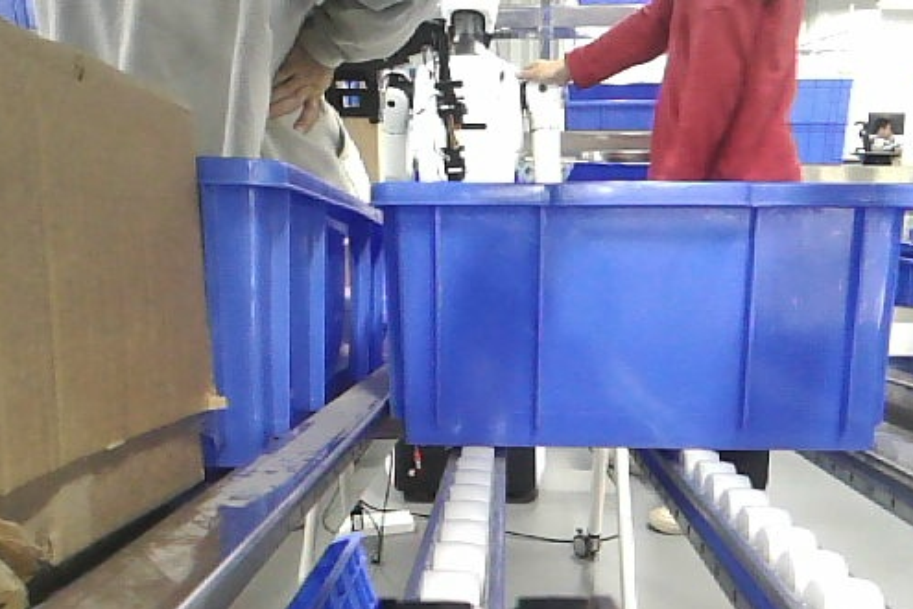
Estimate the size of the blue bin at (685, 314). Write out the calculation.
Physical size: about 32.5 cm
Opposite edges: (390, 312), (890, 317)
Size in pixels = sqrt((890 - 390)^2 + (317 - 312)^2) = 500 px
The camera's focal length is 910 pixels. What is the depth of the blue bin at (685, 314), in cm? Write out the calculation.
Depth = focal length * physical size / size in pixels = 910 * 32.5 / 500 = 59.1 cm
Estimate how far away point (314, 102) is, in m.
1.319
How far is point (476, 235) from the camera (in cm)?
57.5
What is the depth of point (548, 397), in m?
0.602
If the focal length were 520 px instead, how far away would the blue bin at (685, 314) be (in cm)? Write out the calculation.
Depth = focal length * physical size / size in pixels = 520 * 32.5 / 500 = 33.8 cm
